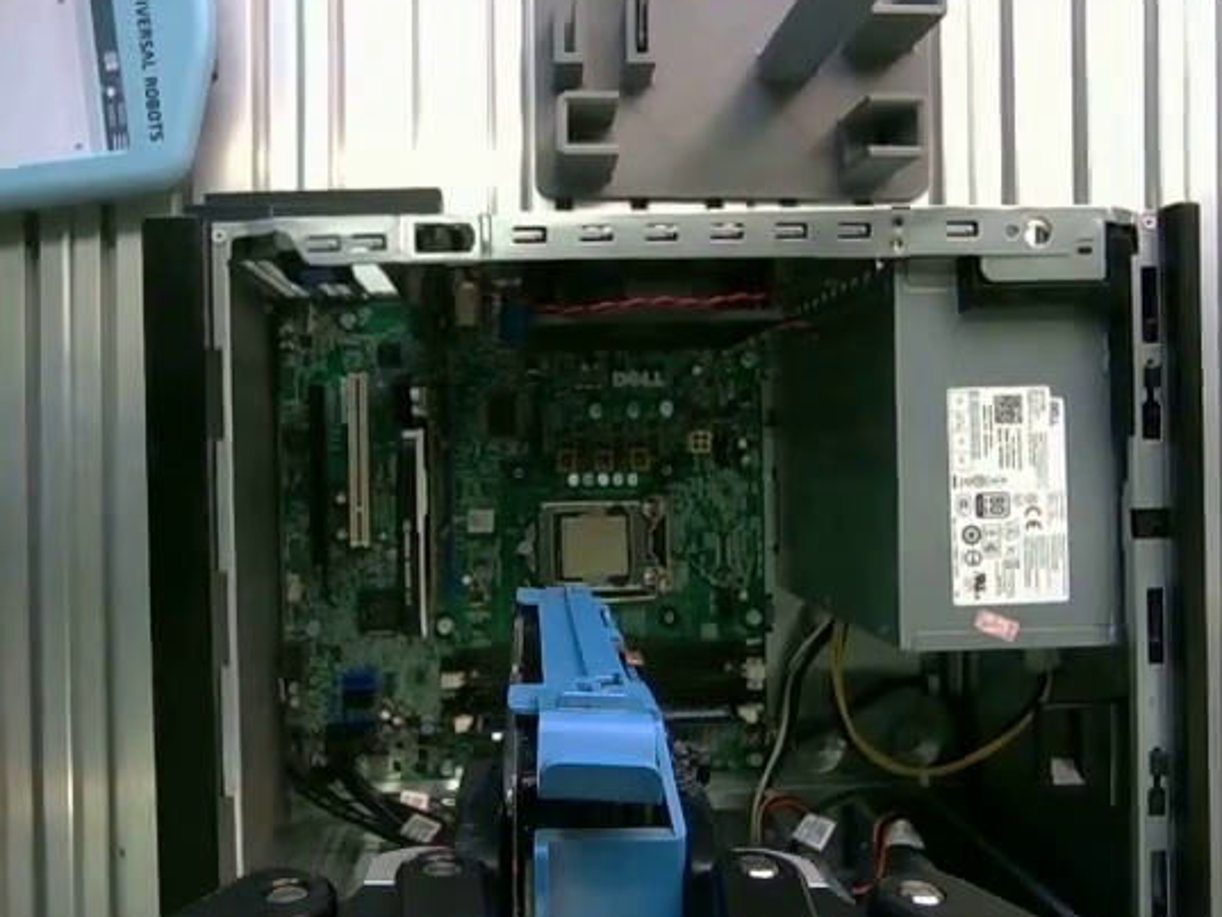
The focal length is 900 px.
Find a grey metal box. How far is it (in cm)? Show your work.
Position in the image: (938, 465)
Edges: (944, 259), (953, 648)
Size in pixels = sqrt((953 - 944)**2 + (648 - 259)**2) = 389 px
Real size ~ 13.8 cm
Distance = focal length * real size / size in pixels = 900 * 13.8 / 389 = 31.9 cm
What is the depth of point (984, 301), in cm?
31.6
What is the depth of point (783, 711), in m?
0.455
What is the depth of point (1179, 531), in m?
0.306
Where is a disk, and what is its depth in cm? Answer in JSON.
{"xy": [595, 763], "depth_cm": 12.8}
